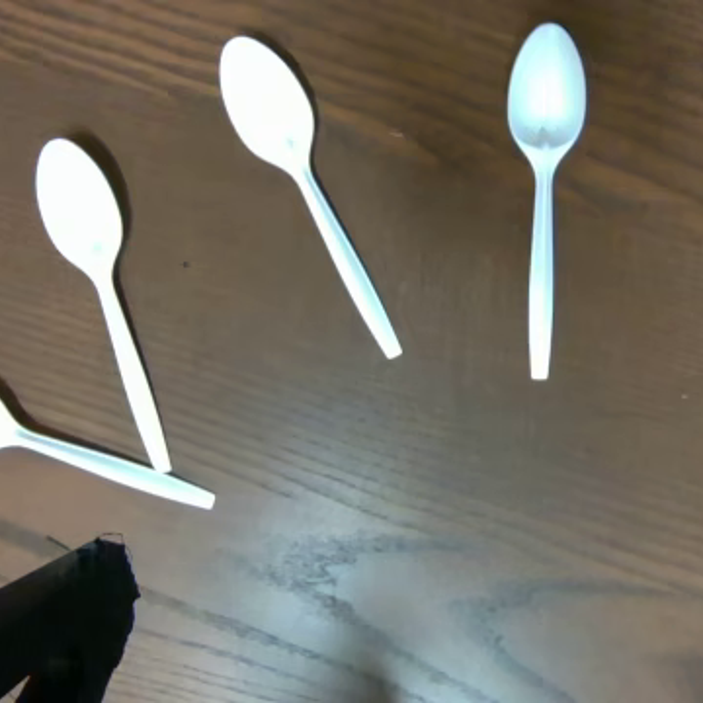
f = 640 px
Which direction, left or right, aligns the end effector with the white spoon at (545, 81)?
In the photo, the white spoon at (545, 81) is found to the right of the gripper.
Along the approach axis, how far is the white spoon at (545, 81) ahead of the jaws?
The forward offset of the white spoon at (545, 81) from the gripper's fingertips along the tool axis is 25.7 cm.
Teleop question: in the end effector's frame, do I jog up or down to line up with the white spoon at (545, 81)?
In the gripper frame, pointing straight at the white spoon at (545, 81) requires the gripper to move up.
